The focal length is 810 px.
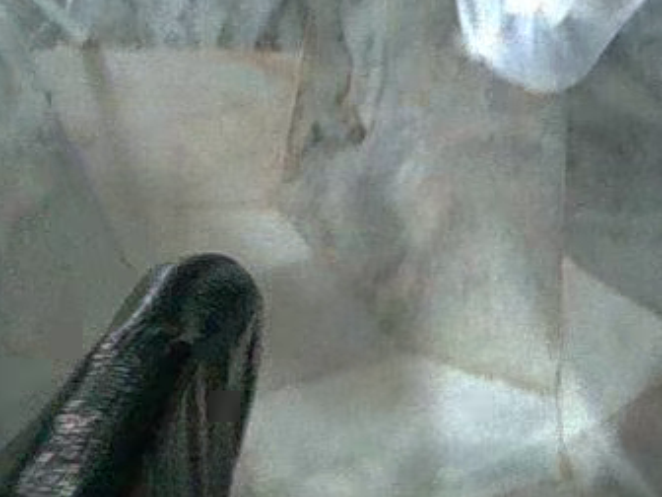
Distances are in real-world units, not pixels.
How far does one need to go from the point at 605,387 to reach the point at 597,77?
34.0 cm

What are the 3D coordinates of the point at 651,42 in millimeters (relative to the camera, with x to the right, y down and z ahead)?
(352, -228, 844)

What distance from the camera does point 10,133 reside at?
925mm

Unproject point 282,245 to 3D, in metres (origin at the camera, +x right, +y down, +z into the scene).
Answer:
(-0.048, -0.003, 0.826)

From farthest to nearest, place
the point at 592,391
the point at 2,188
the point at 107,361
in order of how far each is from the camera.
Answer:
the point at 2,188 → the point at 592,391 → the point at 107,361

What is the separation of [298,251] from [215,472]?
742 mm

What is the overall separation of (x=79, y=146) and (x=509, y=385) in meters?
0.53

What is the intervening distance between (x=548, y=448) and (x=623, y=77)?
40.8 cm

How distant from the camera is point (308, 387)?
30.16 inches

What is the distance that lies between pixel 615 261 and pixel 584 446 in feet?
0.61

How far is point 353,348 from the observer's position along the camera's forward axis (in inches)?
30.43

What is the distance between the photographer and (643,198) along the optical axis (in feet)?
2.56

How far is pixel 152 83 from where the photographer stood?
924mm

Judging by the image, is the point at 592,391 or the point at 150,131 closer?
the point at 592,391

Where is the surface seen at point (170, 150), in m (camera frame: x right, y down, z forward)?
(-0.171, -0.105, 0.888)

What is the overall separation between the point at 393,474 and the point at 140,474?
2.265 ft

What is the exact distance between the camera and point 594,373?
72.4 cm

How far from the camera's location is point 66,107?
928 millimetres

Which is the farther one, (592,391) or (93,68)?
(93,68)

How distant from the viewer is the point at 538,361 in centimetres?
73.7

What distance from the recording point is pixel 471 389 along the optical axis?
2.423 feet

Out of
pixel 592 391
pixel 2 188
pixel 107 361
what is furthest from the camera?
pixel 2 188
